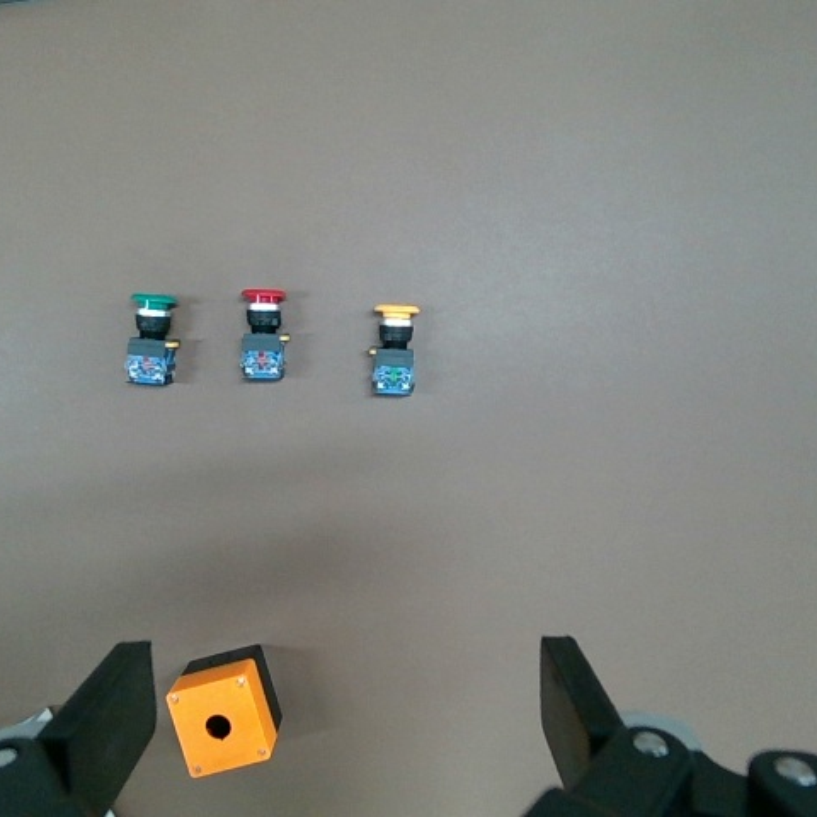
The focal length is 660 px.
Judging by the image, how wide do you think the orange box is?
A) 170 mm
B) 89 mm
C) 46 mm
B) 89 mm
